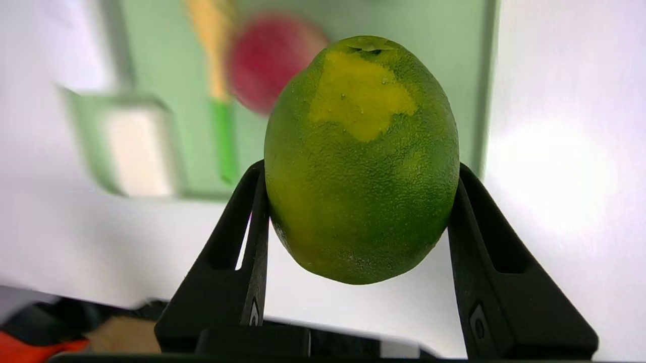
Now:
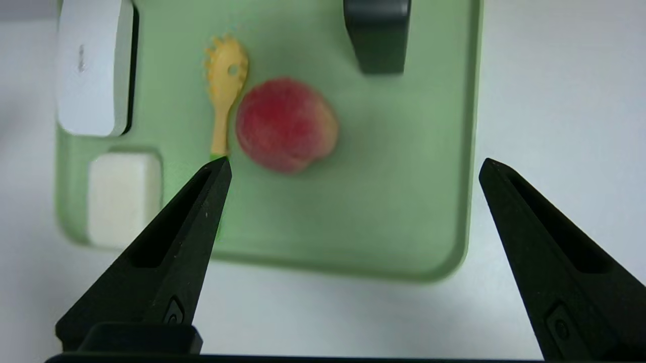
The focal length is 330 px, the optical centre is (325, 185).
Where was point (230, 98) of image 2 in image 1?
[217, 33]
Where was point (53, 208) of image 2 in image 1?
[82, 163]
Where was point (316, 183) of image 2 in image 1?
hidden
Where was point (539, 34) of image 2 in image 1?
out of view
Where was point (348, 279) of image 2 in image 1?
hidden
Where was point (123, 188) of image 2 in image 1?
[135, 143]
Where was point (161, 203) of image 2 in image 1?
[175, 152]
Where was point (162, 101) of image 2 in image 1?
[149, 44]
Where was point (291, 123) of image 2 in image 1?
[278, 69]
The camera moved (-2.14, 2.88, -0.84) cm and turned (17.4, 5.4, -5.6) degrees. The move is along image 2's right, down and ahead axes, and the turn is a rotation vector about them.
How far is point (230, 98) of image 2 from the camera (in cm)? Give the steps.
Same point in image 1: (217, 33)
Lens distortion: small
With the camera's turn undone = (217, 33) rotated by (-17.4, -5.4, 5.6) degrees = (203, 129)
Shift in y = 129 - 98 = 31 px
Pixels from centre = 129 - 185 = -56 px
Depth = (focal length · move down - pixels from centre · move ahead) / shift = (330 · 2.88 - (-56) · (-0.84)) / 31 = (950.4 - 47.04) / 31 = 903.36 / 31 = 29.1 cm
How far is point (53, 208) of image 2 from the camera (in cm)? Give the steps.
Same point in image 1: (82, 163)
Lens distortion: small
With the camera's turn undone = (82, 163) rotated by (-17.4, -5.4, 5.6) degrees = (24, 239)
Shift in y = 239 - 208 = 31 px
Pixels from centre = 239 - 185 = 54 px
Depth = (focal length · move down - pixels from centre · move ahead) / shift = (330 · 2.88 - 54 · (-0.84)) / 31 = (950.4 - (-45.36)) / 31 = 995.76 / 31 = 32.1 cm
